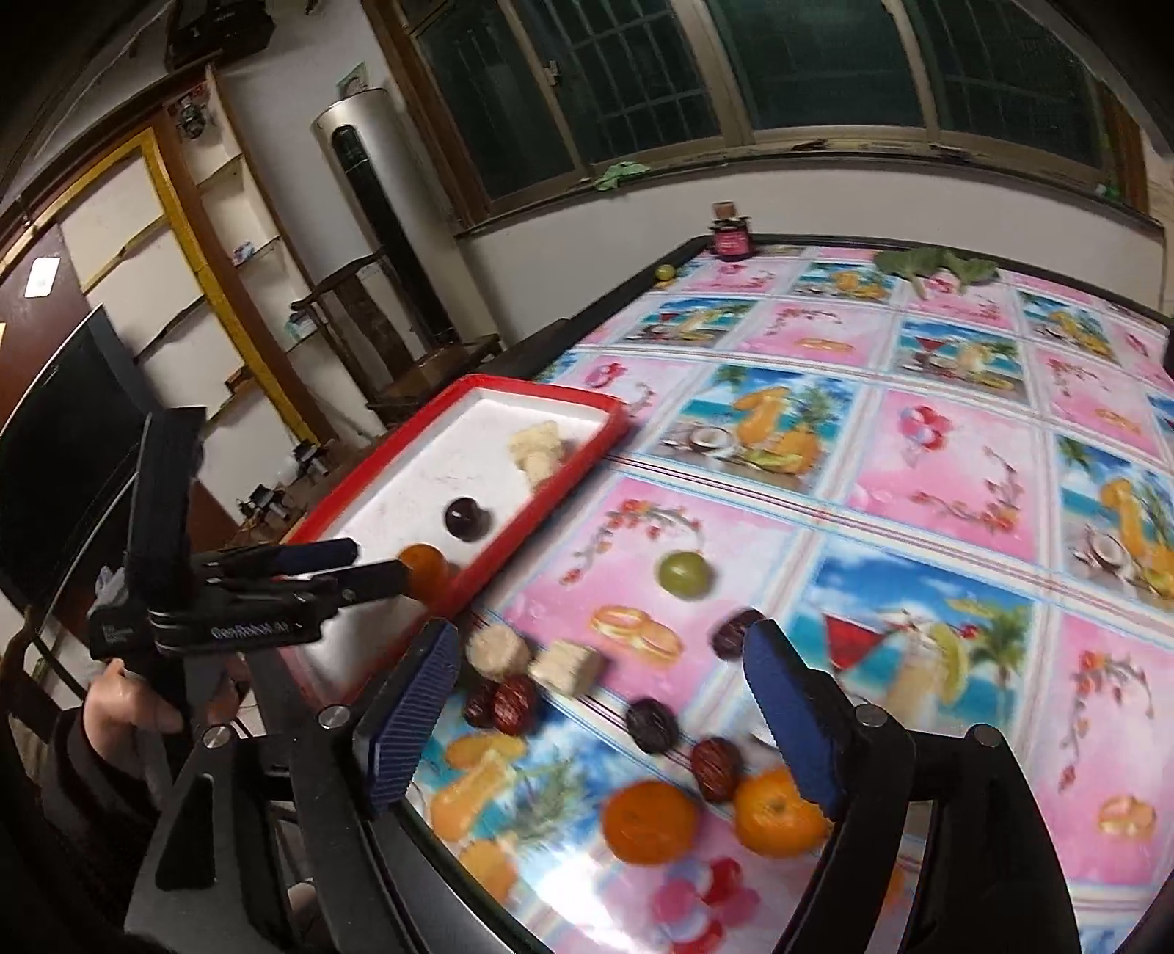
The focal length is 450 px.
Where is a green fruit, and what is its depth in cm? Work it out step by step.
Position in the image: (682, 574)
Edge pixels: (657, 575), (714, 575)
Size in pixels = 714 - 657 = 57 px
Real size ≈ 2.9 cm
Distance = focal length · real size / size in pixels = 450 · 2.9 / 57 = 22.9 cm
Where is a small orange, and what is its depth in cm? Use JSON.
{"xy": [776, 823], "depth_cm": 11.5}
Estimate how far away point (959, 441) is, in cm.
22.7
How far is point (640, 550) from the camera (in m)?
0.262
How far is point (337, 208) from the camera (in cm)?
141.8
